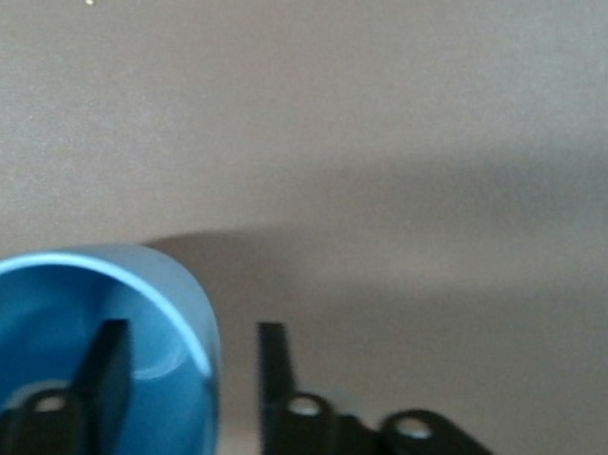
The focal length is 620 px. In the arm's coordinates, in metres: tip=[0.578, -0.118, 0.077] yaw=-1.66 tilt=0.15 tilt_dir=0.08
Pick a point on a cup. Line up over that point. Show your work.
Cup: at (20, 342)
Where the gripper would land: (211, 317)
Error right in the picture ≈ -0.056 m
Error up in the picture ≈ 0.005 m, after correcting for the viewing angle (in raw pixels, the point is below the landing spot)
Picture right, in the arm's axes = (cos(yaw), sin(yaw)) = (cos(-1.66), sin(-1.66)) = (-0.089, -0.996)
Picture up, in the arm's axes = (-sin(yaw), cos(yaw)) = (0.996, -0.089)
Move = error right × picture right + error up × picture up = -0.056 × (-0.089, -0.996) + 0.005 × (0.996, -0.089) = (0.010, 0.055) m
Target = tip + move = (0.578, -0.118) + (0.010, 0.055) = (0.588, -0.063) m
Distance to move = √(0.010² + 0.055²) = 0.056 m
Lined up already (within 0.02 m)? 0.056 ≥ 0.02, so no
